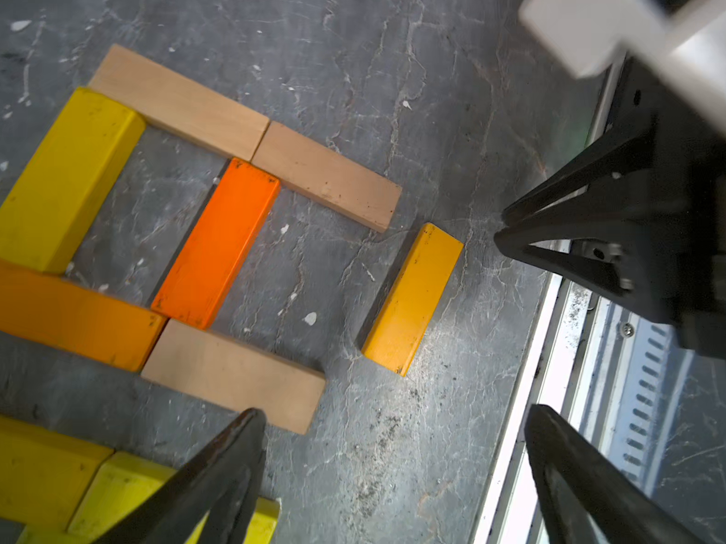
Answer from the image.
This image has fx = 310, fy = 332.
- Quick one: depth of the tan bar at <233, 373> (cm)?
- 16.7 cm
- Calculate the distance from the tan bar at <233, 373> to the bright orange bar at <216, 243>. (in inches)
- 2.7 in
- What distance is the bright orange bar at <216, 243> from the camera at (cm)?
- 17.3 cm
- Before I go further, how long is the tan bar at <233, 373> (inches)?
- 3.5 in
